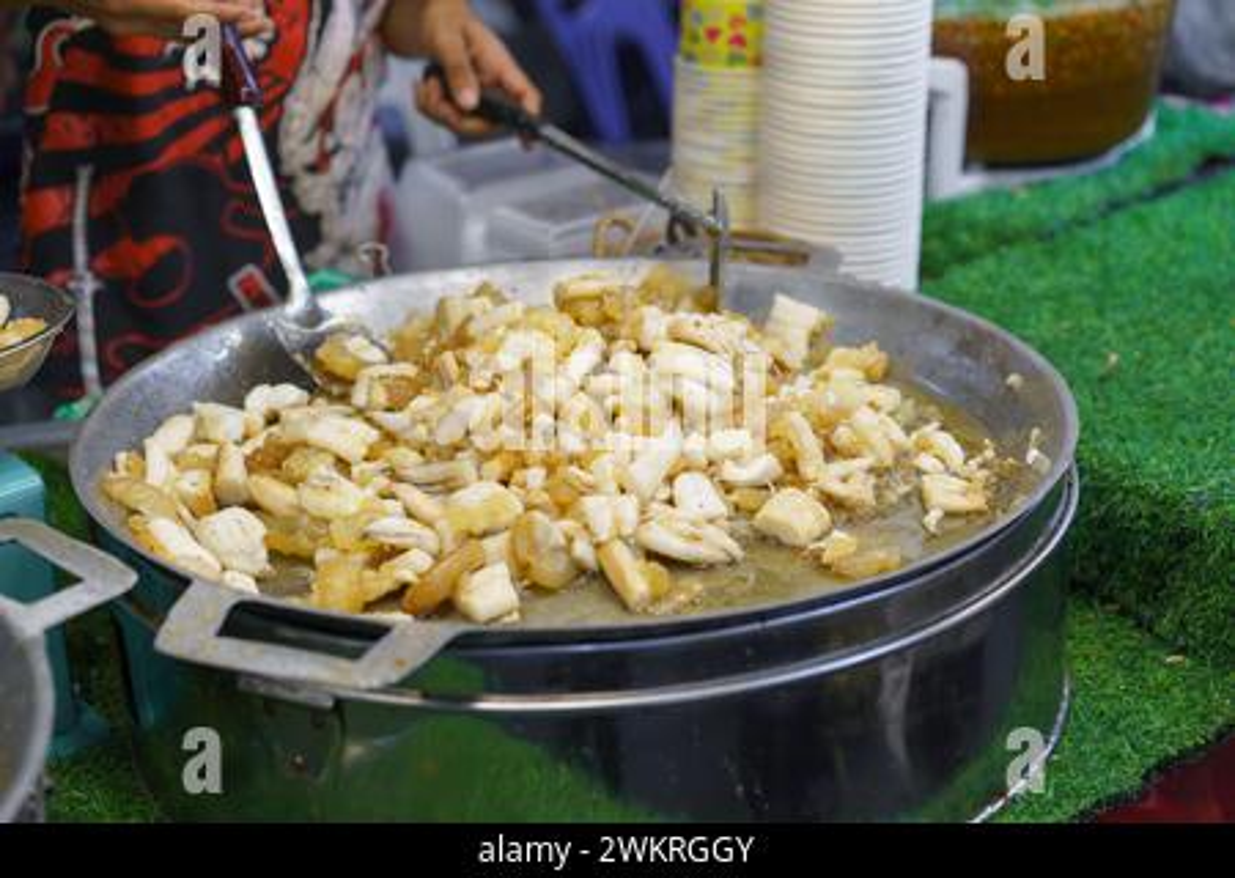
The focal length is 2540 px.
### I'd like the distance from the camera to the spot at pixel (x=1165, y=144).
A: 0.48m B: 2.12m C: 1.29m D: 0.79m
B

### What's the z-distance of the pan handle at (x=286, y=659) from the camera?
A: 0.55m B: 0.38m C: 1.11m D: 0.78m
C

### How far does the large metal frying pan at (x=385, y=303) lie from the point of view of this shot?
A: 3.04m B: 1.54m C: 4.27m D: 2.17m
B

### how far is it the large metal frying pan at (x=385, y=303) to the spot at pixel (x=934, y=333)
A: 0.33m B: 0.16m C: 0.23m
A

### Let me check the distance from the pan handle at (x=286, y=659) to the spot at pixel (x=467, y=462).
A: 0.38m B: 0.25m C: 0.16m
B

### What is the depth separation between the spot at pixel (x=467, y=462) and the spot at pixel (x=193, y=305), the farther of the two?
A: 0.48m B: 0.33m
A

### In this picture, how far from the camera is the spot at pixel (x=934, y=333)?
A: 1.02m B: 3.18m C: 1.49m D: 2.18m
C

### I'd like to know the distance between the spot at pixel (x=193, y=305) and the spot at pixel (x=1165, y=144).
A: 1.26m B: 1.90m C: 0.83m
C

